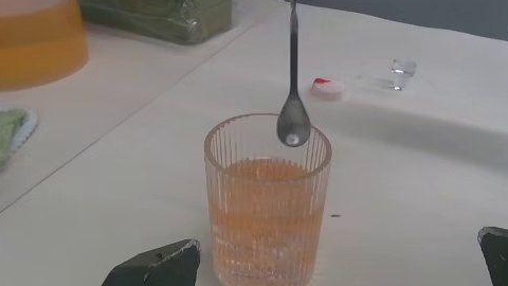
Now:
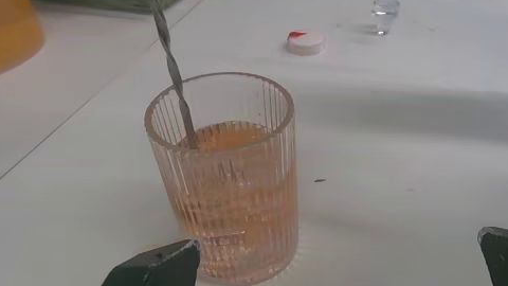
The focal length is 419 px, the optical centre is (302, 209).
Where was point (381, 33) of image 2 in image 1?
[397, 88]
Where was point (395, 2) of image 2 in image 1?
[412, 63]
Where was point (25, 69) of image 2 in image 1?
[70, 82]
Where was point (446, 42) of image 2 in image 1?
[455, 104]
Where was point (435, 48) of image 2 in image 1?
[445, 108]
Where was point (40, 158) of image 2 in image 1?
[81, 165]
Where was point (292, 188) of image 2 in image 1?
[319, 219]
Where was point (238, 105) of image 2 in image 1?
[279, 143]
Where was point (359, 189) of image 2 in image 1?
[370, 227]
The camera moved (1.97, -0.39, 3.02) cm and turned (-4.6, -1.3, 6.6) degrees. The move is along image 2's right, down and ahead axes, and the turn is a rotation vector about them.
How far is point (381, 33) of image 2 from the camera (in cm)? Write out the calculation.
In image 1: (397, 88)
Lens distortion: small
With the camera's turn undone = (397, 88) rotated by (4.6, 1.3, -6.6) degrees = (393, 39)
Shift in x = 393 - 381 = 12 px
Pixels from centre = 393 - 302 = 91 px
Depth = (focal length · move right - pixels from centre · move ahead) / shift = (419 · 1.97 - 91 · 3.02) / 12 = (825.43 - 274.82) / 12 = 550.61 / 12 = 45.9 cm
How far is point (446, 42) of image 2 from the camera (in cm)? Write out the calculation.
In image 1: (455, 104)
Lens distortion: small
With the camera's turn undone = (455, 104) rotated by (4.6, 1.3, -6.6) degrees = (454, 48)
Shift in x = 454 - 446 = 8 px, too small to triangulate
Estimated depth ≈ 43.6 cm
